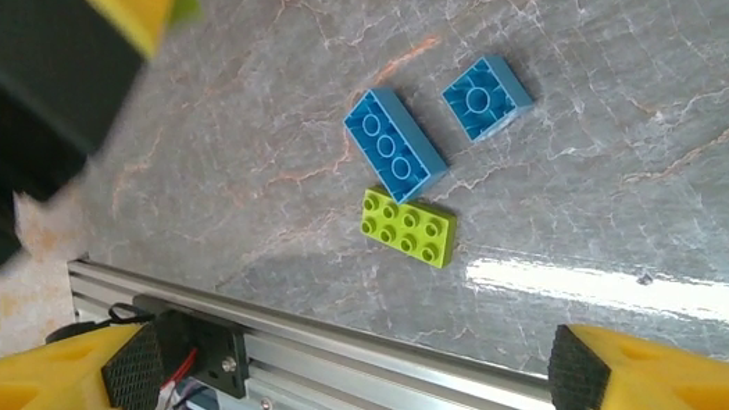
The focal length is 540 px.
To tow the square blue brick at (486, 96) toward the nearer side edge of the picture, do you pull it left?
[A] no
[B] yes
A
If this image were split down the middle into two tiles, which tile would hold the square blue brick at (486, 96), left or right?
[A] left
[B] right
B
